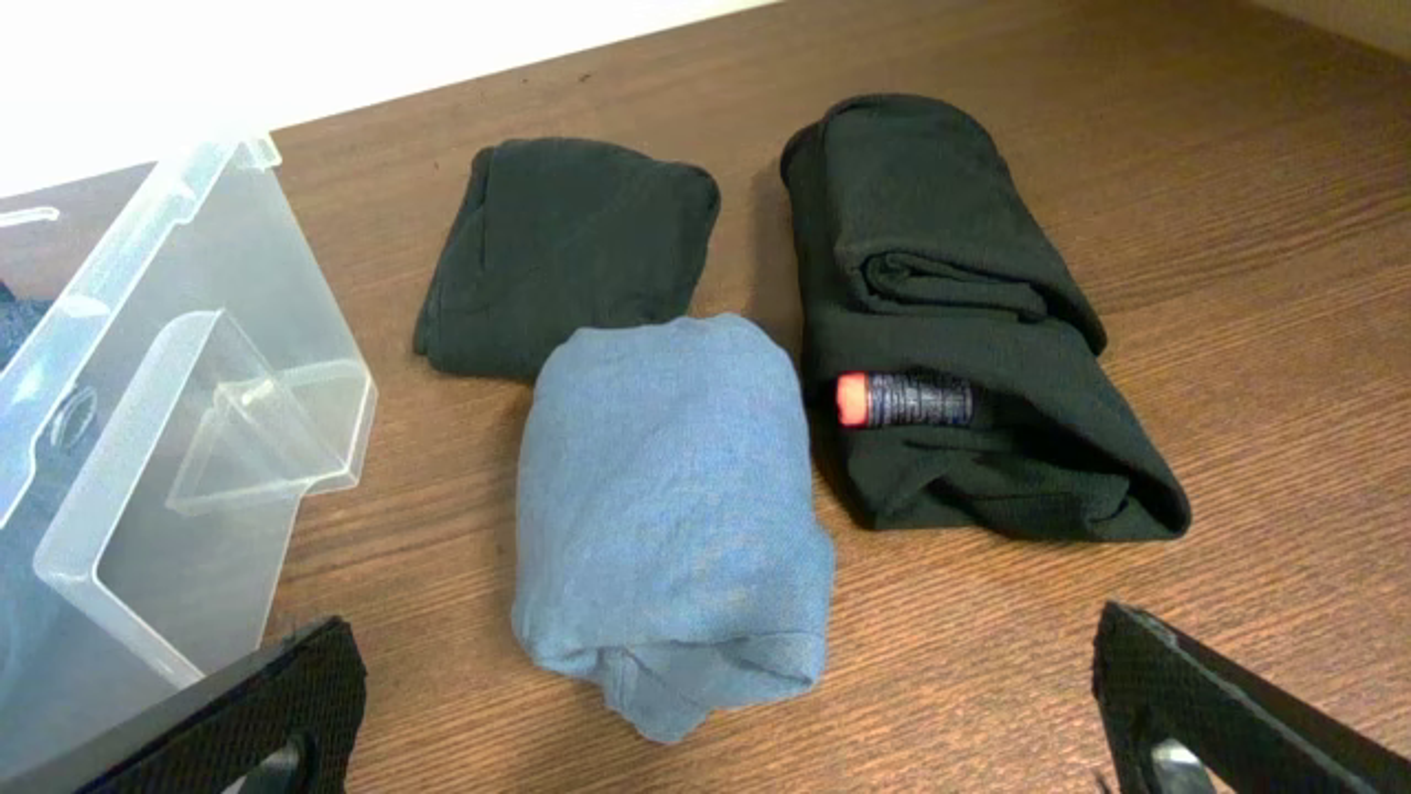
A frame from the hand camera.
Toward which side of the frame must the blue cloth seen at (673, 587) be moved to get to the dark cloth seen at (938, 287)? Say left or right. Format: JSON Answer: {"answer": "right"}
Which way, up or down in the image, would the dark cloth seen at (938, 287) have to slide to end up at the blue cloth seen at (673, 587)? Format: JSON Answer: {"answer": "down"}
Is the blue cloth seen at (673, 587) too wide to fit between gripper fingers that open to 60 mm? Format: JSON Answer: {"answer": true}
